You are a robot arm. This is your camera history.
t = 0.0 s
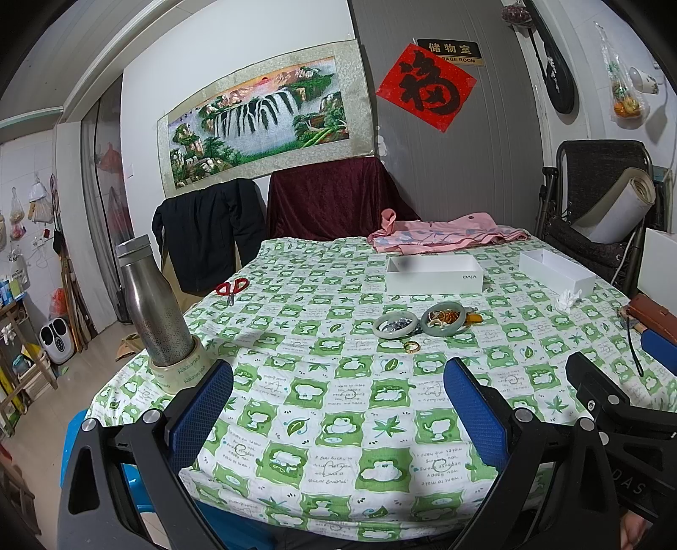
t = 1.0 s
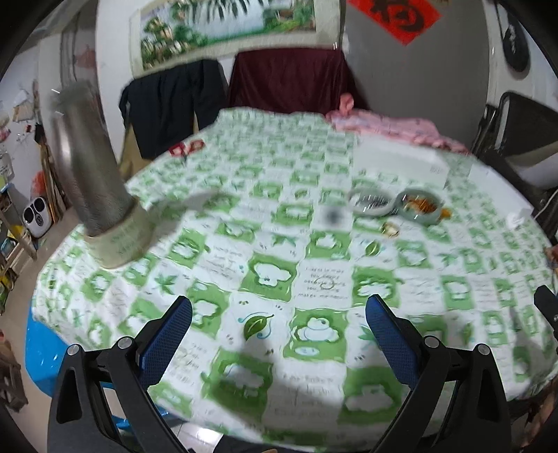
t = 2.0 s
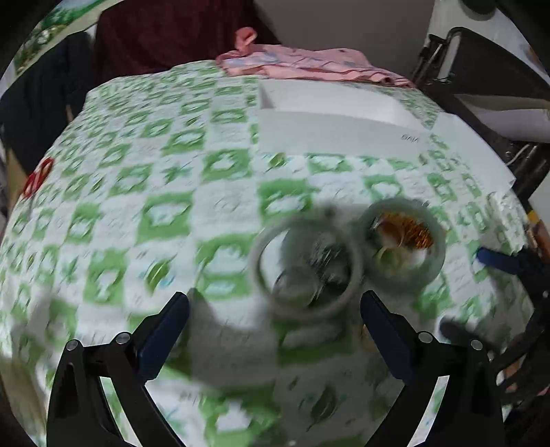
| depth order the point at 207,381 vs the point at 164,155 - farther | the point at 164,155 |
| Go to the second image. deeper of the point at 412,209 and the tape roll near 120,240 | the point at 412,209 |
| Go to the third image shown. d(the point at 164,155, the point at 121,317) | 0.154 metres |
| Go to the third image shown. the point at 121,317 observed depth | 0.100 metres |
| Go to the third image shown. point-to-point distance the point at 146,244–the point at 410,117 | 0.292 metres |
